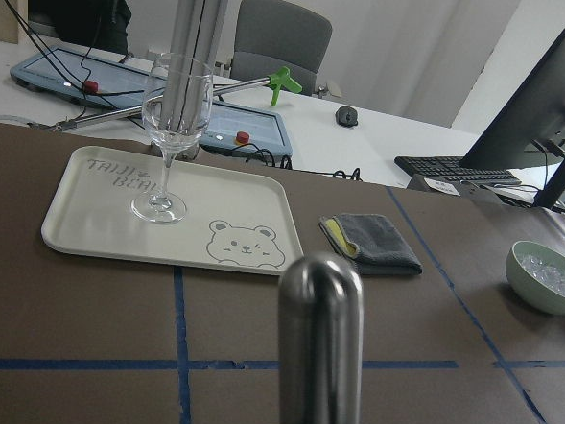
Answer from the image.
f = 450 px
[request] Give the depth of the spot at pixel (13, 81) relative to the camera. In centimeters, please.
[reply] around 96.6 cm
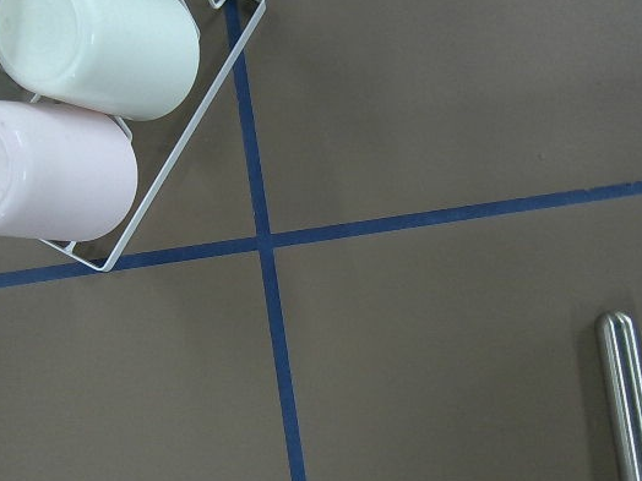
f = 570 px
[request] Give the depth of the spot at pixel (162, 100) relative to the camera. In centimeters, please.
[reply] around 31.0 cm
